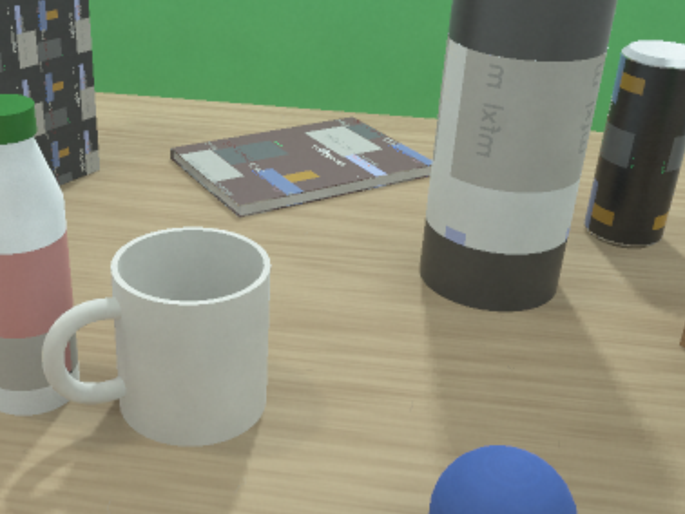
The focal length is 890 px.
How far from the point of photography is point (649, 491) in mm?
420

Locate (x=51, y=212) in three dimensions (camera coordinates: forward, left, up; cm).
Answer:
(39.3, 13.1, 2.0)

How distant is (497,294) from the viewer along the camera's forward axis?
543 millimetres

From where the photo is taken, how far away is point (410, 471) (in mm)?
418

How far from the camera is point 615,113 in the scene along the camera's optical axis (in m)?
0.604

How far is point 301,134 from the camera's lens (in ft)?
2.508

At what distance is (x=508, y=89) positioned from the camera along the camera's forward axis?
485 mm

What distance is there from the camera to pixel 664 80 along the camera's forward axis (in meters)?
0.575

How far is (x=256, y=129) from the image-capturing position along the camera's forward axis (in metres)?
0.799

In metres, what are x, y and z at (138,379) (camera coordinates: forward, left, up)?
(0.409, 0.095, -0.057)

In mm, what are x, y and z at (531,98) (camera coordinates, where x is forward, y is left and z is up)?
(485, -101, 85)

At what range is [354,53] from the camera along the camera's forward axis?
0.904 metres
